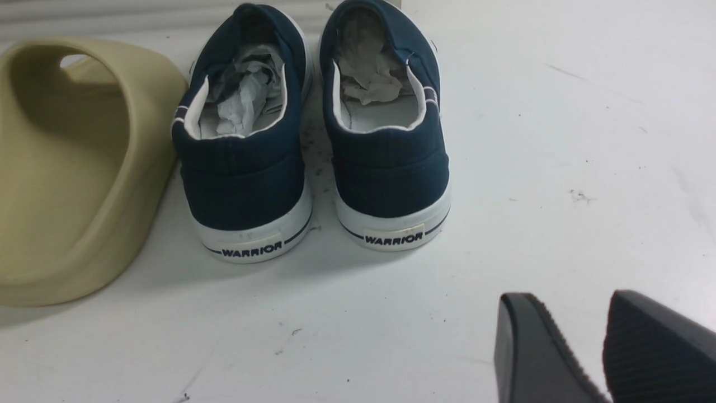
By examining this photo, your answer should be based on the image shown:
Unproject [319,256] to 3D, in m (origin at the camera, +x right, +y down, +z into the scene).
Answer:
(-0.031, 0.028, 0.314)

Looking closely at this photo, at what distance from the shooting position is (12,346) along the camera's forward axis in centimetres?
29.2

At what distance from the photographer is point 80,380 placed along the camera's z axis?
0.27 meters

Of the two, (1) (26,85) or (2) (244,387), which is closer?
(2) (244,387)

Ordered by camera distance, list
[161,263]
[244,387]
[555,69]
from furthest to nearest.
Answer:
[555,69] > [161,263] > [244,387]

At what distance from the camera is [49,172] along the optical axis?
1.144 feet

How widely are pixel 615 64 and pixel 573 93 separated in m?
0.06

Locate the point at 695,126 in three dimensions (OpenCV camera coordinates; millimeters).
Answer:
(232, -60, 361)

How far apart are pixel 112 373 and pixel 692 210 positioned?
1.142 feet

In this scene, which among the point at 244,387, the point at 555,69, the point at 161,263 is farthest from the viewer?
the point at 555,69

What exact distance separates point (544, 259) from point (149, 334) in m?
0.23

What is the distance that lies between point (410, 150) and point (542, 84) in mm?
201

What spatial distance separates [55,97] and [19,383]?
0.663 ft

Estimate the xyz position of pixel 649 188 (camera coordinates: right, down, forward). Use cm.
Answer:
(17.9, -1.4, 32.5)

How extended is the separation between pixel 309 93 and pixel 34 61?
186 millimetres

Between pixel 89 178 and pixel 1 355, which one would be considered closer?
pixel 1 355

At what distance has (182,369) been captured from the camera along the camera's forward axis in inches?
10.71

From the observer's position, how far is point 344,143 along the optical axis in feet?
0.89

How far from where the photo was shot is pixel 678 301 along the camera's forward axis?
0.893 ft

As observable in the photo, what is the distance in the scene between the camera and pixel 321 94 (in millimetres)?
409

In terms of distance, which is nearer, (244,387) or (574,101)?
(244,387)

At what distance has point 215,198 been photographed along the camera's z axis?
0.28m

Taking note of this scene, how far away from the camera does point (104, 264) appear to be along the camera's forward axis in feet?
0.98
